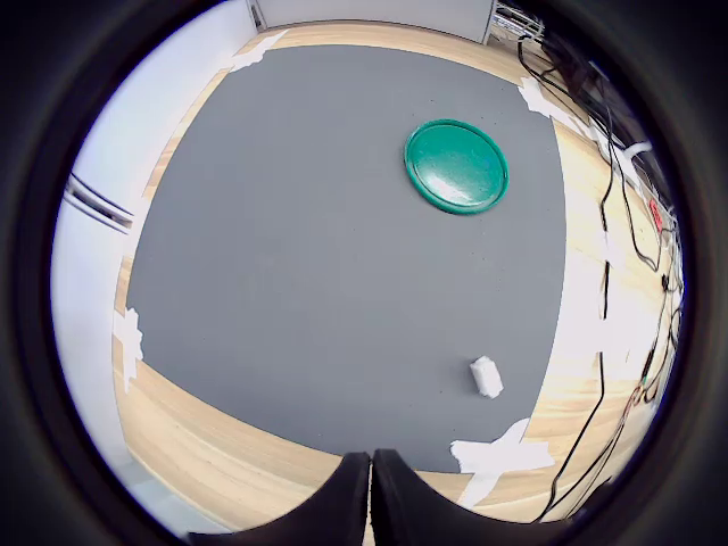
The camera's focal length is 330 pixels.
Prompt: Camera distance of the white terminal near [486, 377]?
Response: Maybe 0.186 metres.

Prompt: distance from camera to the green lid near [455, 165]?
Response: It's roughly 0.225 metres from the lens.

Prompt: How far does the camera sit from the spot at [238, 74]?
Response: The spot at [238, 74] sits about 0.260 metres away.

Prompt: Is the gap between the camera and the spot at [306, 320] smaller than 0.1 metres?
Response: no

